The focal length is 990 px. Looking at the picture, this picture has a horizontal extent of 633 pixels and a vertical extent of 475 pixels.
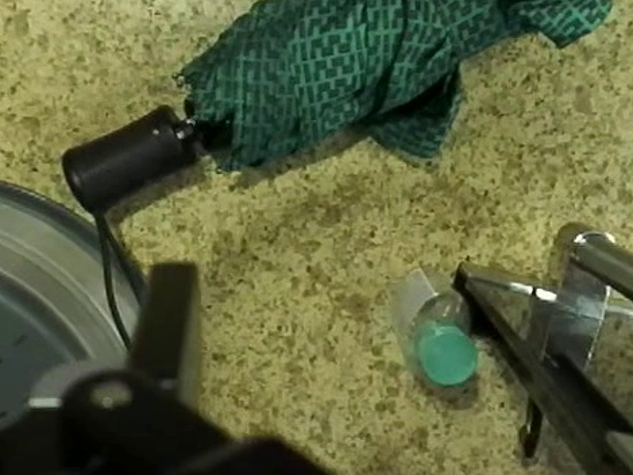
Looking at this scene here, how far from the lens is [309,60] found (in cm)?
43.7

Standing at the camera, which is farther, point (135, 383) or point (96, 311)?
point (96, 311)

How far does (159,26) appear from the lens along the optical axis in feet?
1.617

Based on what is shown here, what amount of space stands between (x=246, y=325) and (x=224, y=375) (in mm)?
29

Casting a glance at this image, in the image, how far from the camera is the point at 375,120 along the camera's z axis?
48.6 centimetres

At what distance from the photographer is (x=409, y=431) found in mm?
523

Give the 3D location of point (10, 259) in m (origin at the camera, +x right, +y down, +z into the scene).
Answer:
(-0.141, 0.010, 0.451)

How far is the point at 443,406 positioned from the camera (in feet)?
1.710

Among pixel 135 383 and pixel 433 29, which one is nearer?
pixel 135 383

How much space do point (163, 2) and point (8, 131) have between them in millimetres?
103

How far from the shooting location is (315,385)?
0.519 m

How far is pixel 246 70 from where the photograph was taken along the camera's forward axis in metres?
0.441

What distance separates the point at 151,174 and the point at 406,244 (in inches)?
5.32

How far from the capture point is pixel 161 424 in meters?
0.111

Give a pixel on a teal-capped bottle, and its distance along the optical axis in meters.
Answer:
(448, 354), 0.400 meters

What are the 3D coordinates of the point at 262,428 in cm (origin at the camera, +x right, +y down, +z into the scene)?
(-2.9, 10.0, 52.2)

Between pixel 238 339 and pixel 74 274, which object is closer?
pixel 74 274

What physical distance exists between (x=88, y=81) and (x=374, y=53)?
0.502ft
